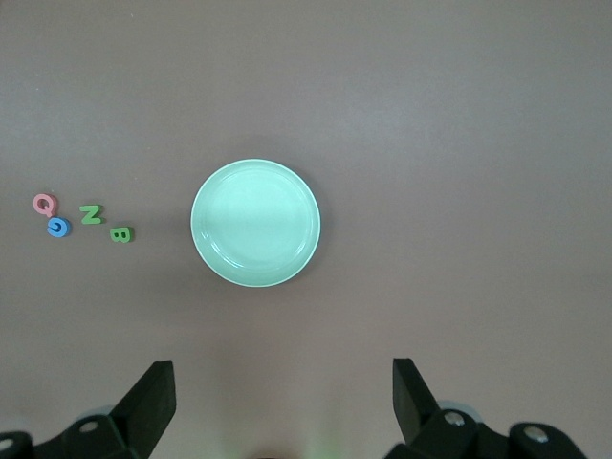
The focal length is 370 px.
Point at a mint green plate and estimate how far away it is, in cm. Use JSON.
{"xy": [255, 219], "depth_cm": 58.6}
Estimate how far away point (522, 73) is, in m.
0.543
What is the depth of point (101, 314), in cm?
62.2
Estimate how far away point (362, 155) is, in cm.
56.8
